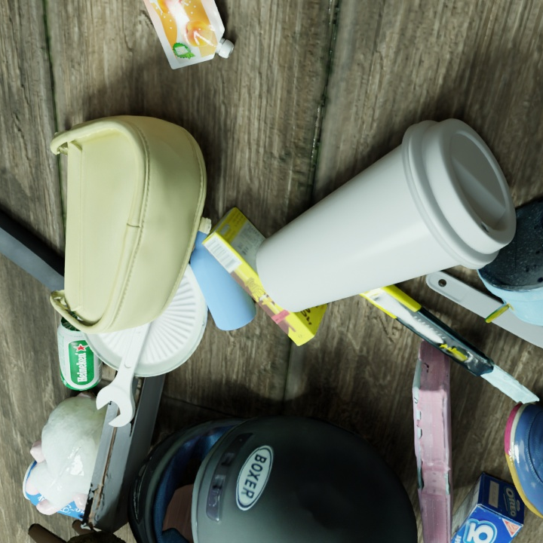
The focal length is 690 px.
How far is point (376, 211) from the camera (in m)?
0.562
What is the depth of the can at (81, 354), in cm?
86.9
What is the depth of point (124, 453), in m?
0.808
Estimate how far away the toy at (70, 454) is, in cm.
92.6
